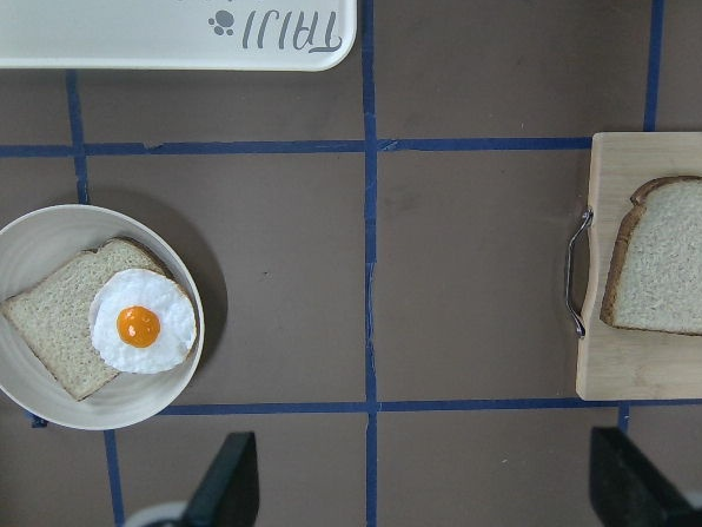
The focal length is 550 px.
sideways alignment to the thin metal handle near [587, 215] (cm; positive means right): 17
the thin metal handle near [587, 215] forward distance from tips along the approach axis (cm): 32
